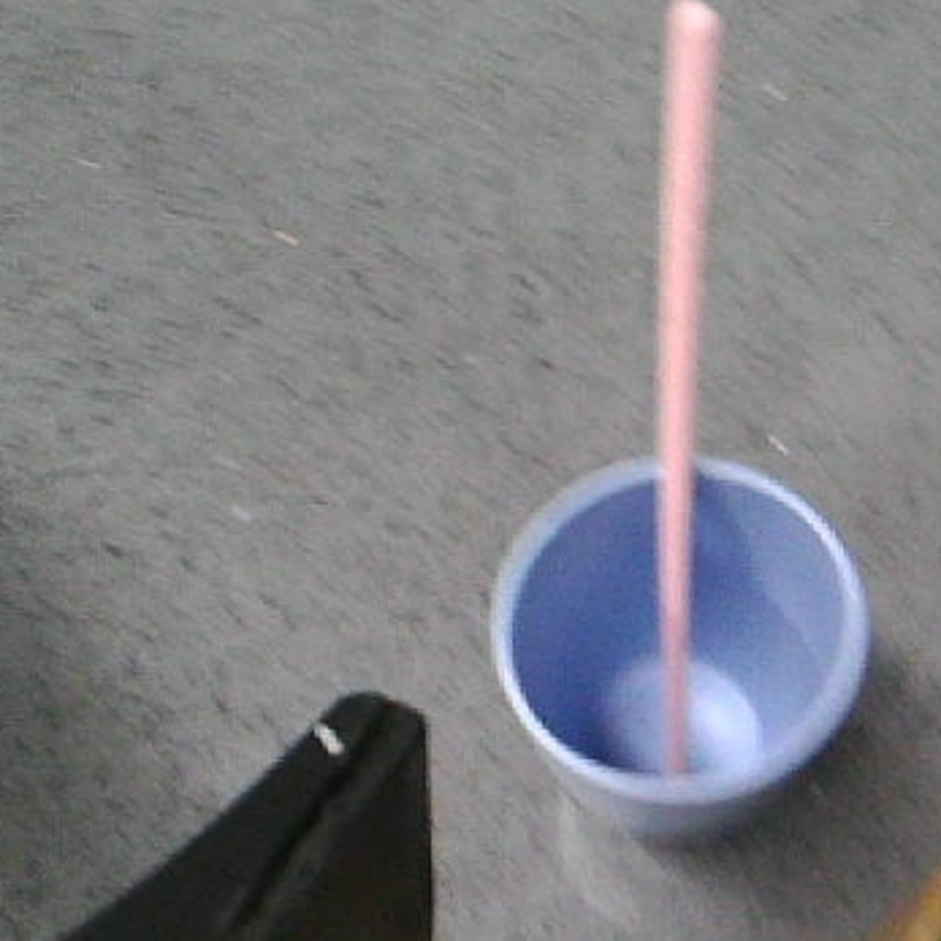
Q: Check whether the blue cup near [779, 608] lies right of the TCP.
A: yes
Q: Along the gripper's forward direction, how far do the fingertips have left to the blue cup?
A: 19.5 cm
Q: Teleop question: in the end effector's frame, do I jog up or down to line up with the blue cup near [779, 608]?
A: down
